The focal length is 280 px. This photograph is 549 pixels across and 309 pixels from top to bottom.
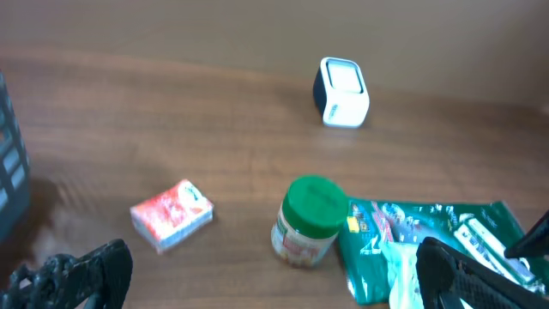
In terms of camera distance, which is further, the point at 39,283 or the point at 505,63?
the point at 505,63

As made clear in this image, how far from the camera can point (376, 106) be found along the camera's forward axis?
0.65 m

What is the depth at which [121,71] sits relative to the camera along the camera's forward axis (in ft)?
1.74

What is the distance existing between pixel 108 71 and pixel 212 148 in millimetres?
280

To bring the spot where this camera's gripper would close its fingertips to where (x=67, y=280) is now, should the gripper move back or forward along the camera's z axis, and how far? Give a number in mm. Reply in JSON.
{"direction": "back", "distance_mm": 29}

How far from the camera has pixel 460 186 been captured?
48.6cm

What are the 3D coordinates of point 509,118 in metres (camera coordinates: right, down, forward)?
(0.646, -0.100, 0.759)

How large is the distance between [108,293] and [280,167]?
13.81 inches

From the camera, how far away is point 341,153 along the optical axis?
1.592ft

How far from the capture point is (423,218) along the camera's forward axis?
391mm

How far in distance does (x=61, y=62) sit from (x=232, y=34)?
32.7 cm

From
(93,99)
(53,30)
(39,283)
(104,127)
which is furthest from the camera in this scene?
(53,30)

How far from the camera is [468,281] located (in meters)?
0.07

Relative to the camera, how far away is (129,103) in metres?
0.47

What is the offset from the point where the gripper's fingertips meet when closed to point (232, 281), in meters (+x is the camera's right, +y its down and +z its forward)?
(-0.042, 0.097, 0.190)

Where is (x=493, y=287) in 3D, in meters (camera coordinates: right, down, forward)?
(0.052, 0.032, 0.066)

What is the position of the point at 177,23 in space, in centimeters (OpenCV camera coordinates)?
(-19.5, -26.2, 55.0)

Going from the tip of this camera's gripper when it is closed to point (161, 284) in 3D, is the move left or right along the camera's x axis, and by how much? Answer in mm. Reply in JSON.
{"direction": "left", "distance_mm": 109}

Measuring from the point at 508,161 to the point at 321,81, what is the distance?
0.44 meters

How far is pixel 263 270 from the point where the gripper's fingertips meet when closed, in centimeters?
22.6

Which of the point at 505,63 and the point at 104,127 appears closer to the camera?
the point at 104,127

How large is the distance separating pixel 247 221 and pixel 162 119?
0.755 ft

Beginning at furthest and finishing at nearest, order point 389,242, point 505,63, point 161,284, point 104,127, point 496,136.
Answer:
point 505,63
point 496,136
point 104,127
point 389,242
point 161,284

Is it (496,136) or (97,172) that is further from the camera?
(496,136)

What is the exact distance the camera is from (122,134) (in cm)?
40.9

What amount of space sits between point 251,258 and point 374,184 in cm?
23.7

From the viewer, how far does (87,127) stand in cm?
40.4
